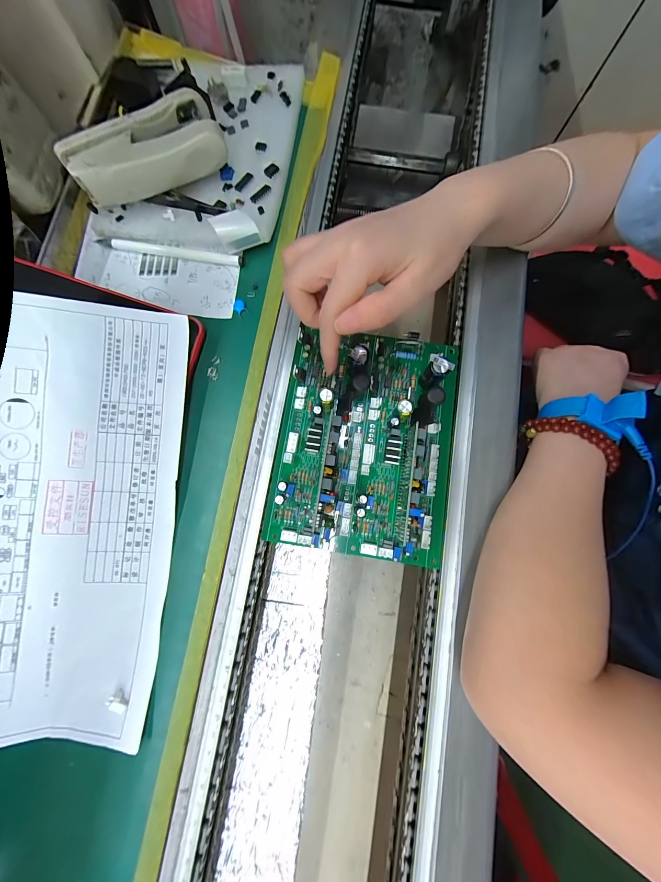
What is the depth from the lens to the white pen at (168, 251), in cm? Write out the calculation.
Edge pixels: (96, 241), (241, 262)
True span parallel to the image plane ≈ 12.4 cm
Apparent span = sqrt((241 - 96)^2 + (262 - 241)^2) = 147 px
Focal length ≈ 310 px
Distance = focal length * true span / apparent span = 310 * 12.4 / 147 = 26.1 cm
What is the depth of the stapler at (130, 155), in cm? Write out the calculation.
Edge pixels: (76, 182), (217, 123)
True span parallel to the image plane ≈ 11.9 cm
Apparent span = sqrt((217 - 76)^2 + (182 - 123)^2) = 153 px
Distance = focal length * true span / apparent span = 310 * 11.9 / 153 = 24.1 cm
